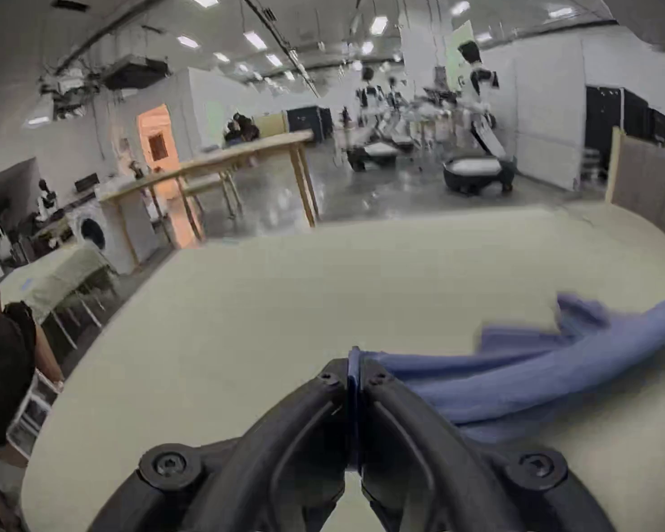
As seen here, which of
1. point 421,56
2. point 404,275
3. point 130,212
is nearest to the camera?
point 404,275

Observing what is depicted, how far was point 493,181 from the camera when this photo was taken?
1.980m

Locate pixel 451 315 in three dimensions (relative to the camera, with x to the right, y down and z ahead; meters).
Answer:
(0.224, 0.096, 0.446)

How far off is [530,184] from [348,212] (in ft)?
7.118

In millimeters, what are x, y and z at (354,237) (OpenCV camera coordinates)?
(68, -88, 790)

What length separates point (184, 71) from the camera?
4.421 m

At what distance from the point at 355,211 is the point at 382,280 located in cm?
183.8

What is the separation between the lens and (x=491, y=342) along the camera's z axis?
362 millimetres

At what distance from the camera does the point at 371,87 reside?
2804 mm

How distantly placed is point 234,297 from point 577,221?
1.155 meters

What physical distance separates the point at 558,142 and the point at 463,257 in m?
2.655

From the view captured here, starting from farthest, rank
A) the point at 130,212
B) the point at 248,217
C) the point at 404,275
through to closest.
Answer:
the point at 248,217 → the point at 130,212 → the point at 404,275

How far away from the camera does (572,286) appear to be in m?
0.410

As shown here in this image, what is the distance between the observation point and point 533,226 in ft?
2.178

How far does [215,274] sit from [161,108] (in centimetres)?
717.9

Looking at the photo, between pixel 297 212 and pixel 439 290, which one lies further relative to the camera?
pixel 297 212

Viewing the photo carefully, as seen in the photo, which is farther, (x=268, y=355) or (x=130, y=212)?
(x=130, y=212)

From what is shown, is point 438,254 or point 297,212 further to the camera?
point 297,212

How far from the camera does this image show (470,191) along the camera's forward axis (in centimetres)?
210.7

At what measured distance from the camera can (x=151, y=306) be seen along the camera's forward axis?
63.6 cm

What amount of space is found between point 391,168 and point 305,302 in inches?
134.34

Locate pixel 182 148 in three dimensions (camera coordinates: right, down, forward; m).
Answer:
(-3.965, -2.957, 5.510)

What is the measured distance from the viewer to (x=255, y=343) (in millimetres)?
470
